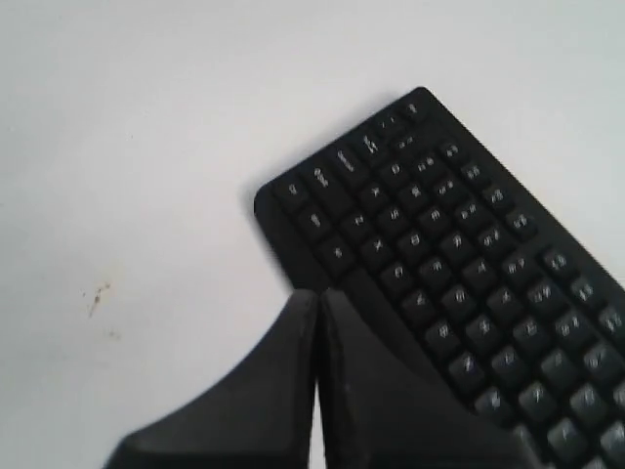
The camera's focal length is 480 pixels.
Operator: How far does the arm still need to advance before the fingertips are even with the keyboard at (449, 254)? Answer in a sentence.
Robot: Moving straight along its axis, the tool tip reaches the level of the keyboard at (449, 254) after 14.3 cm.
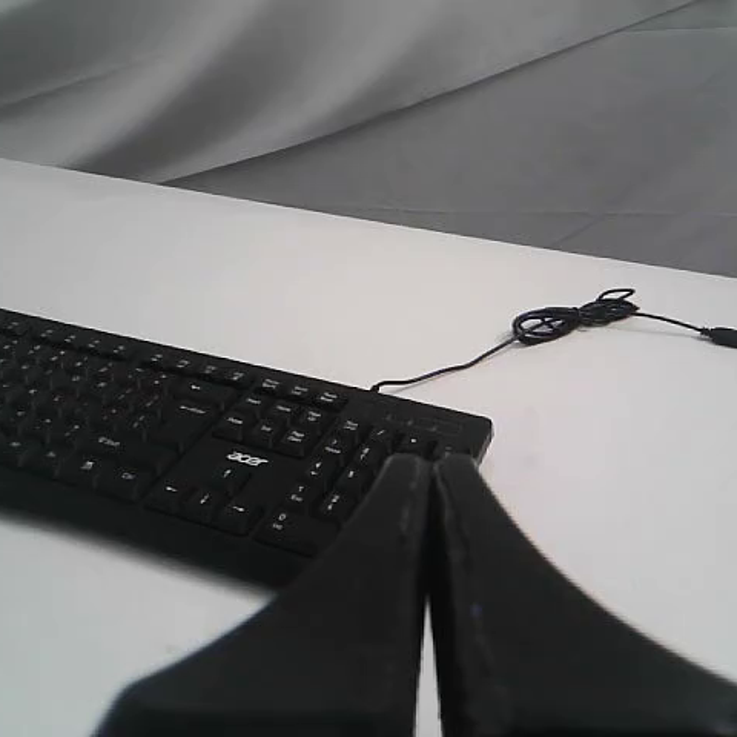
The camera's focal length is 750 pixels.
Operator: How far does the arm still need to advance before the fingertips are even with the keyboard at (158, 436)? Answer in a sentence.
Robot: Moving straight along its axis, the tool tip reaches the level of the keyboard at (158, 436) after 26.1 cm.
